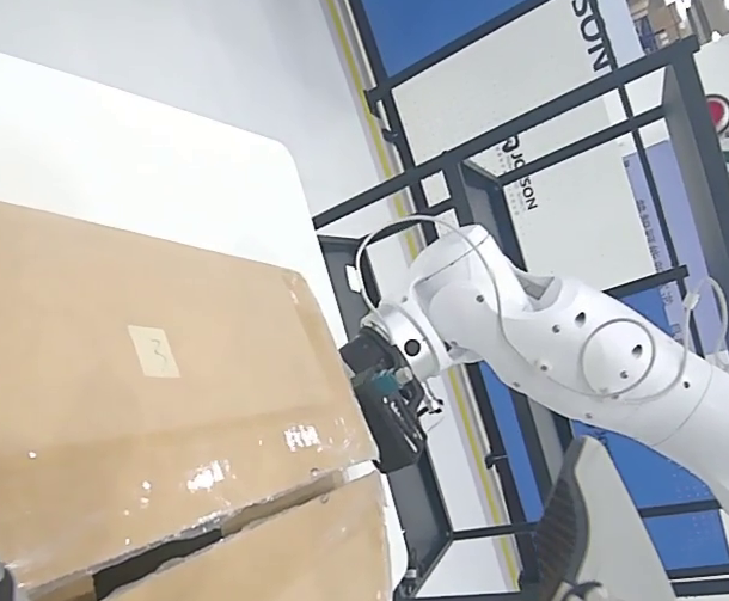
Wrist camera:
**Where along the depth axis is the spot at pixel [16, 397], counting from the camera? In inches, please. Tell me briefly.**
Approximately 5.9 inches.

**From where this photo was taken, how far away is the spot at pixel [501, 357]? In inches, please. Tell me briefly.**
18.8 inches from the camera.

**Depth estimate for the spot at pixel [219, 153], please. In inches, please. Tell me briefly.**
About 24.4 inches.

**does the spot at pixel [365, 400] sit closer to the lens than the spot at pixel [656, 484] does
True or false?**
true

